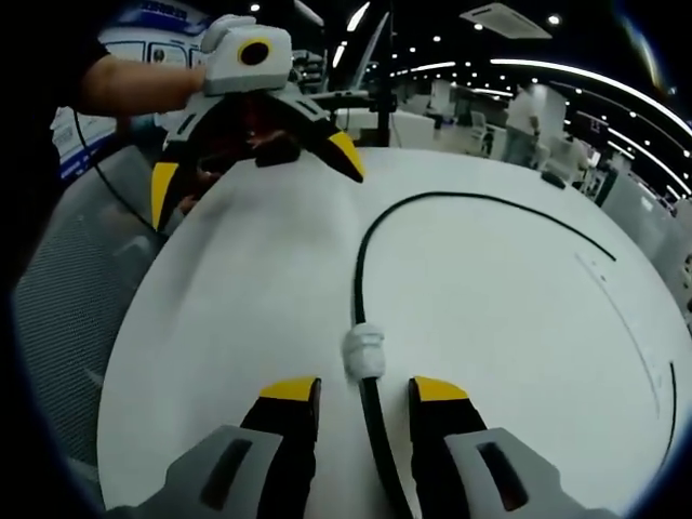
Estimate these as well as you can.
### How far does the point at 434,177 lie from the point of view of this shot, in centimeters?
It's 36.6cm away.

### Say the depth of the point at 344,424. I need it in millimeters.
Close to 101mm.

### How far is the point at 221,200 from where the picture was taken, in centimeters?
It's roughly 30.2cm from the lens.

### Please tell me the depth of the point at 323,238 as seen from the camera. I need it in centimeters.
Maybe 22.2cm.

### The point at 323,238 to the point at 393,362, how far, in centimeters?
It comes to 13.8cm.

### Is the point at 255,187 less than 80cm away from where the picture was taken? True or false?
true

